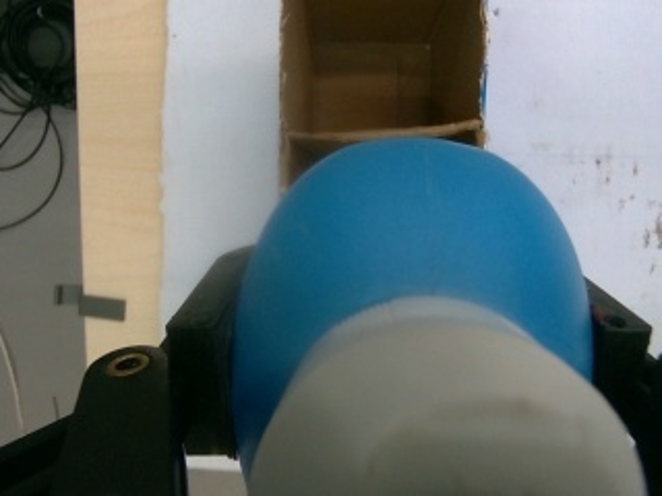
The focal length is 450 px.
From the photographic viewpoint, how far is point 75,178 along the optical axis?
3.710 feet

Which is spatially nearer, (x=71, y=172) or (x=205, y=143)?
(x=205, y=143)

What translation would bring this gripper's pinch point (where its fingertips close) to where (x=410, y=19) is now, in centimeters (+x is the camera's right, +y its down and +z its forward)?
(4.5, -17.1, 20.5)

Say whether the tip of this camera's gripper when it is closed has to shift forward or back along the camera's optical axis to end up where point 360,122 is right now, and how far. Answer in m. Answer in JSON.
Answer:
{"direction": "forward", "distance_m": 0.263}

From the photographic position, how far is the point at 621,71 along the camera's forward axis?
1.194ft

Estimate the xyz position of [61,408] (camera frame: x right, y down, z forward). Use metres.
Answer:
(-0.719, 0.427, 1.204)

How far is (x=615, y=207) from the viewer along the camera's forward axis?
1.231 feet

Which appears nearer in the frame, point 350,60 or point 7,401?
point 350,60

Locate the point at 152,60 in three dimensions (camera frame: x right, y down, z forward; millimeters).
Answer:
(-152, -160, 385)

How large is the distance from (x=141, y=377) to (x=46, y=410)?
1.42 meters

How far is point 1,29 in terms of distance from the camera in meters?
1.09

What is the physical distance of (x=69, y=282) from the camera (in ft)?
3.81

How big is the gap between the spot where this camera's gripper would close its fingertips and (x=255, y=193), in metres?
0.29

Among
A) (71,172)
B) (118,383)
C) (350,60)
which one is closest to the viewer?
(118,383)

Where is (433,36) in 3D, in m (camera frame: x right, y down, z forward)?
(0.079, -0.164, 0.345)

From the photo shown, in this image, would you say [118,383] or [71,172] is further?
[71,172]

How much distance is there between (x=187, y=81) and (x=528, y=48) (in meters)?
0.29

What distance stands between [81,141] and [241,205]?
0.494 feet

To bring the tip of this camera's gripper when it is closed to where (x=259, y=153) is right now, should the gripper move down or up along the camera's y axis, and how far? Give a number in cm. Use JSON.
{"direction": "up", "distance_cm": 8.8}

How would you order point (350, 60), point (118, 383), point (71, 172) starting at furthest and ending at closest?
point (71, 172) → point (350, 60) → point (118, 383)

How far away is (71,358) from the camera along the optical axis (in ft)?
3.89

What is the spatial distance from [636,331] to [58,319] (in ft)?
4.42

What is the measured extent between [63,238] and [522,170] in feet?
3.75

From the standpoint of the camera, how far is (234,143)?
0.39 metres

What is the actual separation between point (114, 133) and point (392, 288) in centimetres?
39.2

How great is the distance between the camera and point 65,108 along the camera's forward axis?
3.635ft

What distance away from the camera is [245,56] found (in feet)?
1.24
